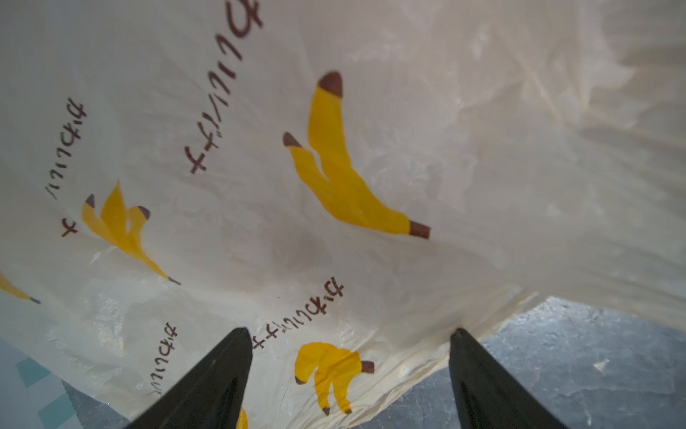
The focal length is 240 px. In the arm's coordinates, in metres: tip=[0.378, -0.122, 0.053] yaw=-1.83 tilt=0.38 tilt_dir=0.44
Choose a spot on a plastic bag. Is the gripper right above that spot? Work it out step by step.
Plastic bag: at (201, 238)
Going straight down, the gripper lands at: (357, 307)
Gap right in the image: about -0.077 m
Gap up in the image: about 0.031 m
Image right, in the arm's axes = (cos(yaw), sin(yaw)) = (cos(-1.83), sin(-1.83)) = (-0.256, -0.967)
Image up, in the arm's axes = (-sin(yaw), cos(yaw)) = (0.967, -0.256)
Move = gap right * image right + gap up * image up = -0.077 * (-0.256, -0.967) + 0.031 * (0.967, -0.256) = (0.050, 0.067) m
New position = tip + move = (0.378, -0.122) + (0.050, 0.067) = (0.428, -0.055) m
Length of the move = sqrt(0.050^2 + 0.067^2) = 0.084 m
Lined up (within 0.02 m)? 0.084 >= 0.02, so no
